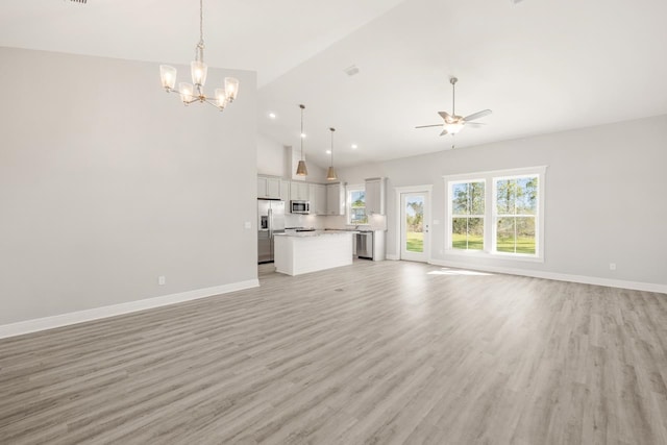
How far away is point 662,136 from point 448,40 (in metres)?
4.10

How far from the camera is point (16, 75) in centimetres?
317

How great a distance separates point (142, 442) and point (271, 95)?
19.9 feet

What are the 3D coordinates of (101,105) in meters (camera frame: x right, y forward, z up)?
(-2.98, 3.65, 1.50)

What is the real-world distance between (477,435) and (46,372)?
336 centimetres

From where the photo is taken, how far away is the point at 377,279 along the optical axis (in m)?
5.79

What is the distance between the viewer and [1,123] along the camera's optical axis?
3.10 metres

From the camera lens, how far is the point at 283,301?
14.2 ft

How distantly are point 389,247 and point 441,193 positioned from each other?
7.40ft

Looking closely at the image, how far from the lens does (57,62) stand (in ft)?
11.1

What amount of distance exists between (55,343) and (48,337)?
273 mm

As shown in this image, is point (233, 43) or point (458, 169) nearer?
point (233, 43)

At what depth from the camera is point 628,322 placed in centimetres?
345

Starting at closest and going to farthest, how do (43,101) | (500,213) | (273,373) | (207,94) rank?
(273,373) < (43,101) < (207,94) < (500,213)

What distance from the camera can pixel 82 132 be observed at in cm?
353

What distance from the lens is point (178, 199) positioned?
4297 mm

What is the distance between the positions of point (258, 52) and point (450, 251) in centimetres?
607

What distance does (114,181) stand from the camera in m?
3.75

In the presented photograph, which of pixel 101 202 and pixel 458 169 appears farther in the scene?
pixel 458 169

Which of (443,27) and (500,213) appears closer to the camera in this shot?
(443,27)

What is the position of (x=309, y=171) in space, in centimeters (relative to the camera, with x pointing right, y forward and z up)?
(-83, 959, 173)

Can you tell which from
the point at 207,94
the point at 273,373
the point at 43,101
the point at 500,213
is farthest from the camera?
the point at 500,213

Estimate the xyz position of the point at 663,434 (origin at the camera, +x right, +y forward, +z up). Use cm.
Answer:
(196, 168, -126)
